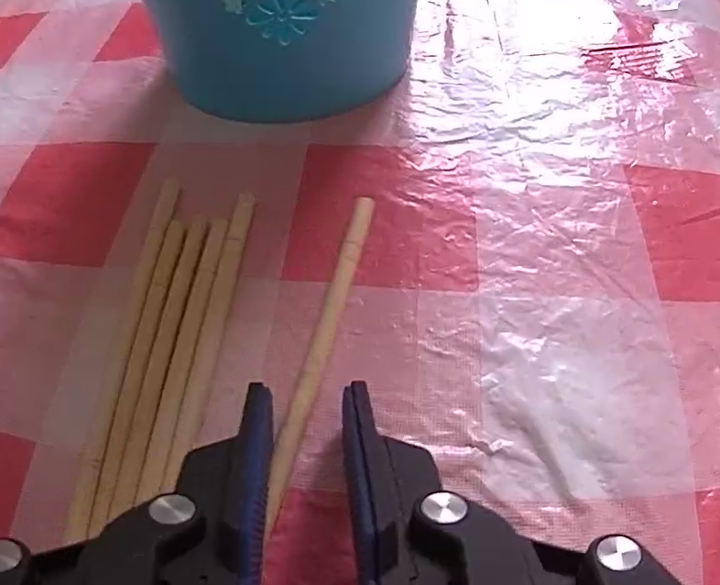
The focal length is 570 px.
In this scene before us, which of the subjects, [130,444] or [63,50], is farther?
[63,50]

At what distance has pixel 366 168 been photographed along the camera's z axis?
179mm

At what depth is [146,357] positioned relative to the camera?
0.458 ft

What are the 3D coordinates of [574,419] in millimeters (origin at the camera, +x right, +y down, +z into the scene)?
(53, 31, 129)

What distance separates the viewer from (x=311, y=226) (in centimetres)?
16.6

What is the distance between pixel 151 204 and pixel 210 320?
52mm

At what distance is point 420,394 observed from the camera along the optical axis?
0.442ft

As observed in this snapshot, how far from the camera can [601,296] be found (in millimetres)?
150

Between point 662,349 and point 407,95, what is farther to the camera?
point 407,95

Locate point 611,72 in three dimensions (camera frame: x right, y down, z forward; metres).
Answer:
(0.109, -0.091, 0.210)

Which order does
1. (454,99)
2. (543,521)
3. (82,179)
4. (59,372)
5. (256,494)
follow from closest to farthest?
(256,494)
(543,521)
(59,372)
(82,179)
(454,99)

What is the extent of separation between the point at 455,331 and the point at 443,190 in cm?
5.1

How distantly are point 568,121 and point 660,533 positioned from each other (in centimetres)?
14.5

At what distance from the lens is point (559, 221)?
16.5 centimetres

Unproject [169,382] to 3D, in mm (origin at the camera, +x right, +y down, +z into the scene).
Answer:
(-48, 23, 135)

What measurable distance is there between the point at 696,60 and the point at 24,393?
11.85 inches

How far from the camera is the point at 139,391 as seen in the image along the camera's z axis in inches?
5.28

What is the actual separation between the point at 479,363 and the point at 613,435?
0.039 metres

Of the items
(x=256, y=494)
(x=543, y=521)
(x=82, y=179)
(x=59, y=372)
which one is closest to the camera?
(x=256, y=494)

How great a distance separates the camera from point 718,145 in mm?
186

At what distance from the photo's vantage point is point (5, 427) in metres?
0.126

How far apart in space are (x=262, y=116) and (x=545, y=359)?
125 mm

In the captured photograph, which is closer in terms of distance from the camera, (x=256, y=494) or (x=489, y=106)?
(x=256, y=494)
